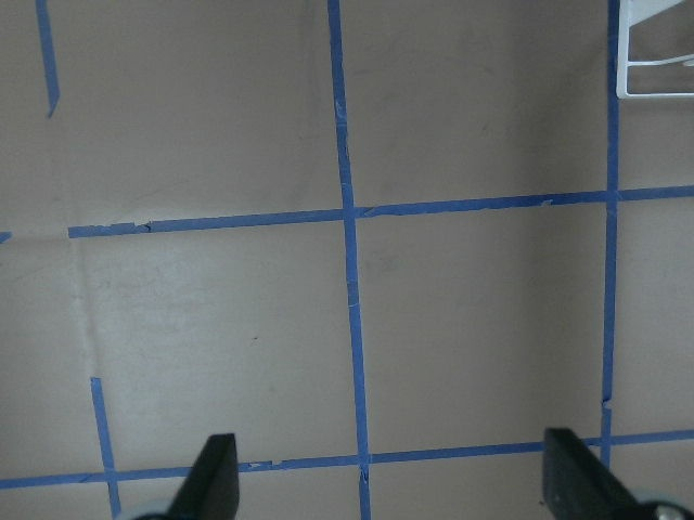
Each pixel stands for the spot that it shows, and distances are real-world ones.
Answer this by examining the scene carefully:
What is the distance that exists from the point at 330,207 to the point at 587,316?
26.2 centimetres

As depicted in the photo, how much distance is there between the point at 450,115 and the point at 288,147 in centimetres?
14.4

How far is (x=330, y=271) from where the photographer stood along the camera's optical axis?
46.1 centimetres

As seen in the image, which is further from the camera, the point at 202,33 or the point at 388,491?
the point at 388,491

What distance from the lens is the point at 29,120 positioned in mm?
432

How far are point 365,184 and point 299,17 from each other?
150 mm

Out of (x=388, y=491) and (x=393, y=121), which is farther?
(x=388, y=491)

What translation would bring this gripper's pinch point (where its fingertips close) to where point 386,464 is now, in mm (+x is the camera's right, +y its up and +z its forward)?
(25, -143, 336)

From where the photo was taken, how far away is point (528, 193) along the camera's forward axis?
45.2cm

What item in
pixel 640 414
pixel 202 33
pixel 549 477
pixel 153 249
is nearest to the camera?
pixel 549 477

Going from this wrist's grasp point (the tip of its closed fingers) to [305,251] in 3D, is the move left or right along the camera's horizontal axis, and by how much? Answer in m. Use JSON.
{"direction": "left", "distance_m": 0.052}

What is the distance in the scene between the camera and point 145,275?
0.46m

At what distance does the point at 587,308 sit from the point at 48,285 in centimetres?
49.7

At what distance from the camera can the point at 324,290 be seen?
46.4 centimetres

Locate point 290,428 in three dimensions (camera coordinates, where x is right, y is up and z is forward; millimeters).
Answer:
(-57, -163, 487)

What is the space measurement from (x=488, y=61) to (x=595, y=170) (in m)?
0.14

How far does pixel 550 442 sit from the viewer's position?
140mm

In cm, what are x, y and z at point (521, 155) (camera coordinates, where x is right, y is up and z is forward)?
(15.2, 9.3, 44.6)

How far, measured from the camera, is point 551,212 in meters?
0.46

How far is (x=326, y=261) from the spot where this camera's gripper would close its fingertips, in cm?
30.6

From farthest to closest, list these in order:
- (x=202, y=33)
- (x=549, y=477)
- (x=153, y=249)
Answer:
(x=153, y=249) → (x=202, y=33) → (x=549, y=477)

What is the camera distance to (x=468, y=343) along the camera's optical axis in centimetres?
47.6

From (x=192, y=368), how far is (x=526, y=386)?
31.8 centimetres

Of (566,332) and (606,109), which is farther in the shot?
(566,332)

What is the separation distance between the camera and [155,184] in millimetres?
444

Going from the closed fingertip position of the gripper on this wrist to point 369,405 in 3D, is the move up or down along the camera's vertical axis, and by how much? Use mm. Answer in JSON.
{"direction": "down", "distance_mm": 83}

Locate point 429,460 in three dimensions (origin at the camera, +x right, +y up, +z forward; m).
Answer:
(0.079, -0.198, 0.497)
